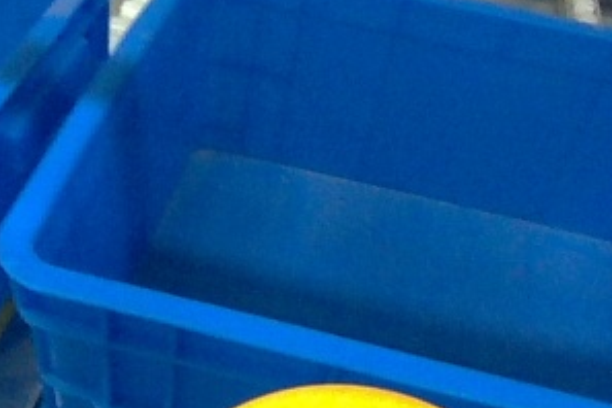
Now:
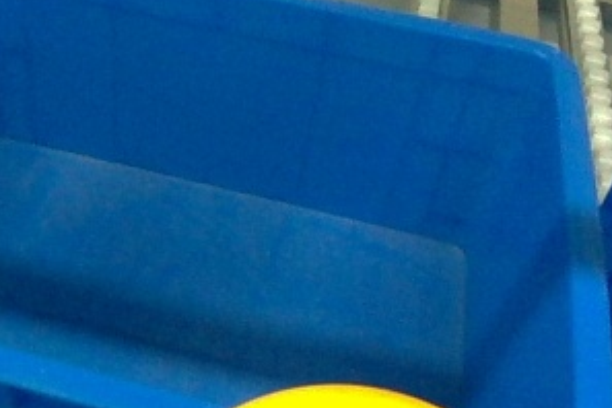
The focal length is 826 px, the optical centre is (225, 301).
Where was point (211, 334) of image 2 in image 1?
[492, 350]
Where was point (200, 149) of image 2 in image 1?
[450, 169]
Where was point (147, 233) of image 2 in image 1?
[405, 251]
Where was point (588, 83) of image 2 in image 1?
out of view
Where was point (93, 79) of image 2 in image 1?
[355, 101]
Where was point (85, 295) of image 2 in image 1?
[365, 313]
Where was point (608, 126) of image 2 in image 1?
out of view
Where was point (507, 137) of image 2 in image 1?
out of view
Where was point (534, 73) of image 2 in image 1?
out of view
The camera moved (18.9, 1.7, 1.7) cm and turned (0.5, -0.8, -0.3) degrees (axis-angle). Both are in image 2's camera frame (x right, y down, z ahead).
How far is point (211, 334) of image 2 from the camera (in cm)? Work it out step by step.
In image 1: (492, 350)
Lens distortion: small
With the camera's turn undone = (492, 350) rotated by (-0.5, 0.8, 0.3) degrees = (505, 359)
Shift in x = 505 - 211 = 294 px
Pixels from centre = 505 - 225 = 280 px
Depth = (focal length * move right - pixels from centre * move ahead) / shift = (826 * 18.9 - 280 * 1.7) / 294 = (15611.4 - 476) / 294 = 15135.4 / 294 = 51.5 cm
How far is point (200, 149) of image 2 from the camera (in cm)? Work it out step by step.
In image 1: (450, 169)
Lens distortion: small
With the camera's turn undone = (450, 169) rotated by (-0.5, 0.8, 0.3) degrees = (463, 177)
Shift in x = 463 - 200 = 263 px
Pixels from centre = 463 - 225 = 238 px
Depth = (focal length * move right - pixels from centre * move ahead) / shift = (826 * 18.9 - 238 * 1.7) / 263 = (15611.4 - 404.6) / 263 = 15206.8 / 263 = 57.8 cm
